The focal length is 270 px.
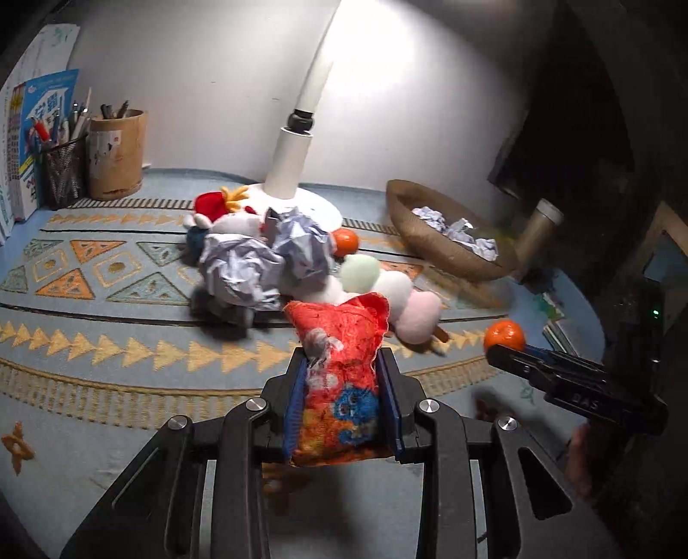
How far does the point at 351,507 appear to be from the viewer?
0.130 meters

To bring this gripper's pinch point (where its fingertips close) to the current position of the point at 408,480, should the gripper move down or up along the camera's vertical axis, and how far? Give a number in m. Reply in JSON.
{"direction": "down", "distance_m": 0.107}

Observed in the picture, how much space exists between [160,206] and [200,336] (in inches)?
8.88

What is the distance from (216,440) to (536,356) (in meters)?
0.222

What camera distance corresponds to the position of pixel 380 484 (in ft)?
0.485

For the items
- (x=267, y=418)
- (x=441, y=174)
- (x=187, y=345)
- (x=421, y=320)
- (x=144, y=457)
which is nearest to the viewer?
(x=144, y=457)

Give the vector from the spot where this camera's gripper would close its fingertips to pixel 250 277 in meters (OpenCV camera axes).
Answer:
(-0.066, -0.043, 0.055)

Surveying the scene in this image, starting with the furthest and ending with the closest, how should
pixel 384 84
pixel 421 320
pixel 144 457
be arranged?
pixel 384 84
pixel 421 320
pixel 144 457

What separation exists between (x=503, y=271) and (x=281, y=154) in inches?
14.03

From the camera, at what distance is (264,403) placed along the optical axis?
3.02 inches

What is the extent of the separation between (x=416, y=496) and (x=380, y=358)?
0.136m

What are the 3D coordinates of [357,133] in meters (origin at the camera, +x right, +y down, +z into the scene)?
(0.028, -0.264, 0.398)

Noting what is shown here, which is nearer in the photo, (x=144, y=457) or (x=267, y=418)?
(x=144, y=457)

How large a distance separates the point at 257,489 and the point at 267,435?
0.021m

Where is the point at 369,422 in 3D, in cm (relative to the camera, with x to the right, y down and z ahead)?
(1.0, 4.9, 8.8)

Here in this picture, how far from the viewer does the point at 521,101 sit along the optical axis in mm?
388

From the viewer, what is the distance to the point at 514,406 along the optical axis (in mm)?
232

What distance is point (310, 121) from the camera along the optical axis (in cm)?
29.9

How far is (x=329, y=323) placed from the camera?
11.6cm

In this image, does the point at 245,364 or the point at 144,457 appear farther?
the point at 245,364

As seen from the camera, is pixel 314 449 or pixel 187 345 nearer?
pixel 314 449

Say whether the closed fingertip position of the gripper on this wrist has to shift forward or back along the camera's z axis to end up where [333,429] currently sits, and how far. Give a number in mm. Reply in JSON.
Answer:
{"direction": "back", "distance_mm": 46}

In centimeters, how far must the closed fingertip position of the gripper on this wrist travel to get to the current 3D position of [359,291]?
12.7

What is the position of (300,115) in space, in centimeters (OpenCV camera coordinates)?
(-5.3, -22.6, 29.0)

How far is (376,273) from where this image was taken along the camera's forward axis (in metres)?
0.259

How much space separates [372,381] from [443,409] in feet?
0.110

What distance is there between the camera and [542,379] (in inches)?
5.40
